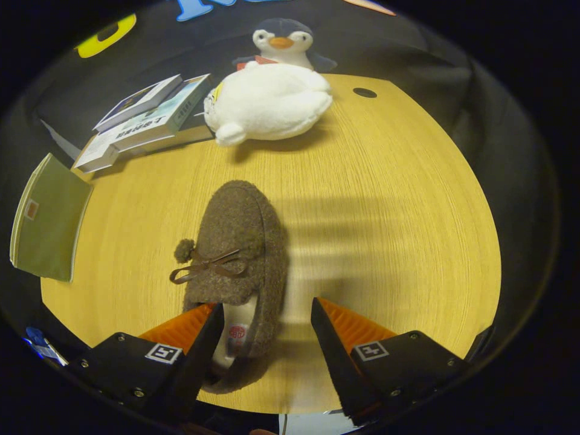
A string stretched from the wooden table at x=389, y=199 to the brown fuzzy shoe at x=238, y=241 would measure twenty-one centimetres.
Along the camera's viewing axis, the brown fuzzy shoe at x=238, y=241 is sixteen centimetres out.
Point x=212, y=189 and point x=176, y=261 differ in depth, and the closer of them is point x=176, y=261.
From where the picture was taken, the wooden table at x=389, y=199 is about twenty-five centimetres away.
